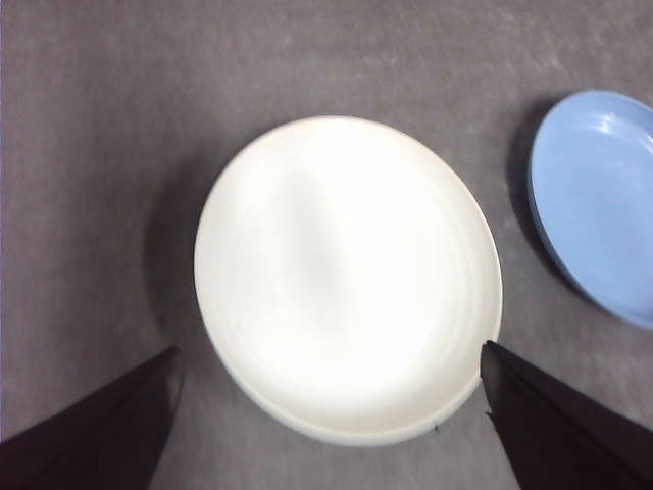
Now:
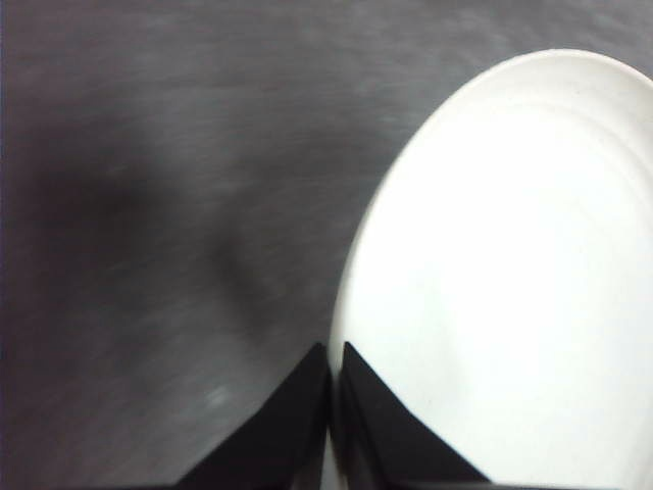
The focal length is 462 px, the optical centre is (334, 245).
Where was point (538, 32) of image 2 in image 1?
out of view
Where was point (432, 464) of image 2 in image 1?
on the gripper
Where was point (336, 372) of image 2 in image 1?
on the gripper
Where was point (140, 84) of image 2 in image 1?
out of view
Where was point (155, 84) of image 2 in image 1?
out of view
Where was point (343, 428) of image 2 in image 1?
on the gripper
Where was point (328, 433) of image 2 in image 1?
on the gripper
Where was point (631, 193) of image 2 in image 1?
out of view
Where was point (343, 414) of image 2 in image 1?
on the gripper
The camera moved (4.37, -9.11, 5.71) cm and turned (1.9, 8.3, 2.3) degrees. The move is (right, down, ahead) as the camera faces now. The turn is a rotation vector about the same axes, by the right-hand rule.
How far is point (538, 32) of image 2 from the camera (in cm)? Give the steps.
In image 1: out of view, so can't triangulate
Depth: about 54.7 cm
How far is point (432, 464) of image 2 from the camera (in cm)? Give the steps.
In image 1: it moves with the camera, so can't triangulate
Depth: about 7.1 cm
